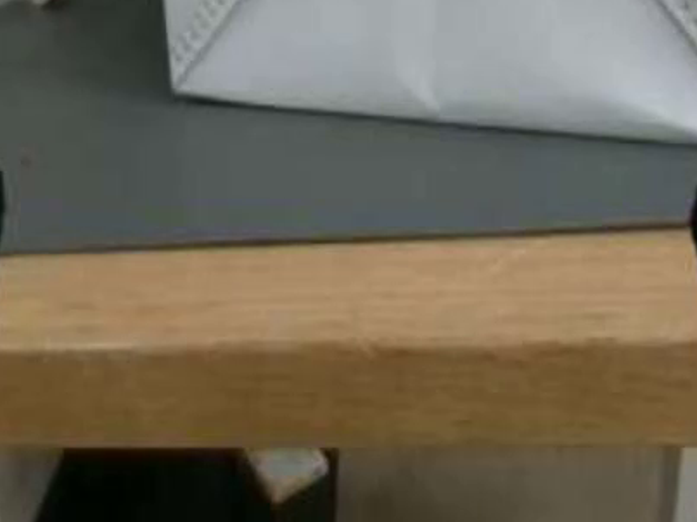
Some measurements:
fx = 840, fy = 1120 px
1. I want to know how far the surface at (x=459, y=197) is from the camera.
224 millimetres, roughly.
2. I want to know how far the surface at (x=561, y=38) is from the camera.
244 millimetres, roughly.
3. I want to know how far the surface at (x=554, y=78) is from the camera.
248 millimetres, roughly.
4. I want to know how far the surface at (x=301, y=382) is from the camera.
176 millimetres, roughly.
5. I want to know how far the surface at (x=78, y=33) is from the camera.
370 millimetres, roughly.
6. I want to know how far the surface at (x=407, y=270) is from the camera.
197 millimetres, roughly.
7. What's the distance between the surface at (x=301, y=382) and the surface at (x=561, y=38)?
Roughly 119 millimetres in a straight line.
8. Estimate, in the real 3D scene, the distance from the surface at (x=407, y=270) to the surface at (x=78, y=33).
Straight line: 234 millimetres.
